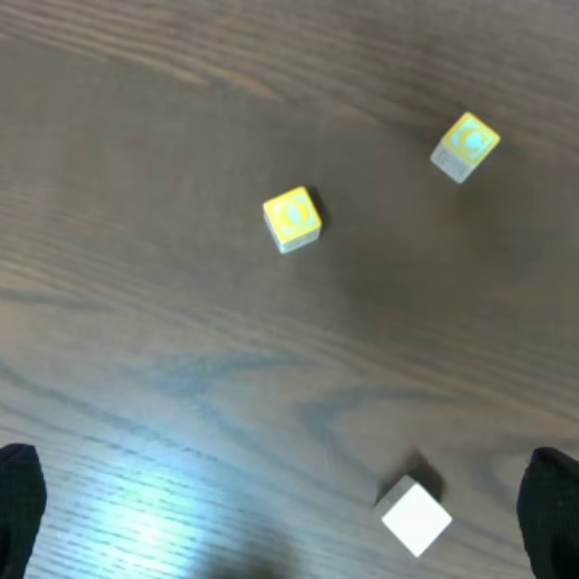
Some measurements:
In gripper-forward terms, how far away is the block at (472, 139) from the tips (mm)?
Approximately 288 mm.

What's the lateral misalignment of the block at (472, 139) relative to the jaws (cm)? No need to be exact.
Right: 13 cm.

